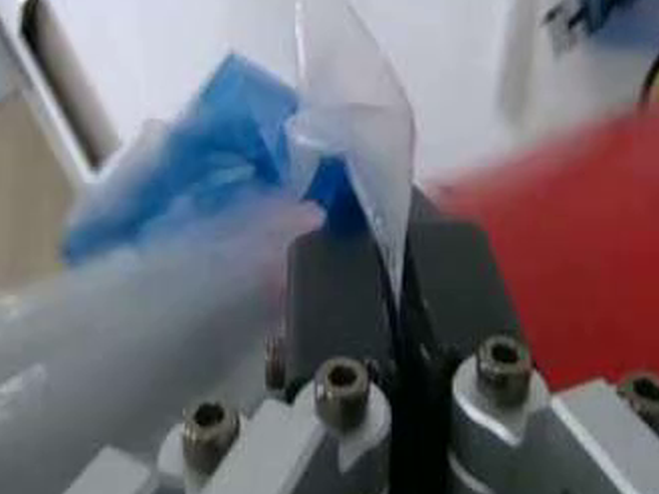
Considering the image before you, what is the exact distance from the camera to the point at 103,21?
90.0 cm

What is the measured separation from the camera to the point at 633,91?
0.42m

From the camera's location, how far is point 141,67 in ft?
2.88

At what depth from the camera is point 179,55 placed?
2.610ft

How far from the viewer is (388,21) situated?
548mm

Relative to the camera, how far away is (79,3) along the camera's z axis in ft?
3.07

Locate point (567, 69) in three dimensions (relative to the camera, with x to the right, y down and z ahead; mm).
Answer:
(160, -90, 441)

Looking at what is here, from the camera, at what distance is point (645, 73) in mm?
410

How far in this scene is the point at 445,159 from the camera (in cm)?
56.6

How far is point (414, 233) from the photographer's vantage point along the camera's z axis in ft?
0.40
